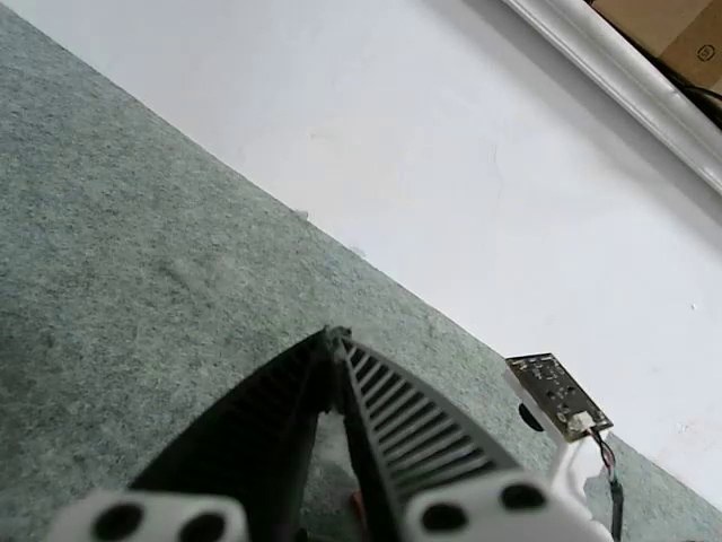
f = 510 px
<question>Roughly how far is pixel (165, 141) from pixel (203, 426) in the actual scene? Use a full sentence.</question>
<answer>The distance from pixel (165, 141) to pixel (203, 426) is 14.4 in.</answer>
<question>Camera-to-pixel (676, 182) range? Use a full sentence.</question>
<answer>The depth of pixel (676, 182) is 17.1 in.</answer>
<question>How much more distant from the viewpoint is pixel (165, 141) than pixel (203, 426)? Use a full sentence.</question>
<answer>Seen from the camera, pixel (165, 141) lies further off than pixel (203, 426) by about 12.4 in.</answer>
<question>Of pixel (353, 294) and pixel (204, 347), which one is farther from the camera? Use a full sentence.</question>
<answer>Measured from the camera, the farther of pixel (204, 347) and pixel (353, 294) is pixel (353, 294).</answer>
<question>How far away from the viewer does pixel (539, 79) sit? Use a full sentence.</question>
<answer>The depth at pixel (539, 79) is 15.9 in.</answer>
<question>From this vantage point, how far off is pixel (326, 102)? Use a full sentence.</question>
<answer>Pixel (326, 102) has a depth from the camera of 16.7 in.</answer>
<question>how far is it pixel (353, 294) to pixel (326, 102)
Use a full sentence.</question>
<answer>The estimated distance from pixel (326, 102) to pixel (353, 294) is 6.4 in.</answer>
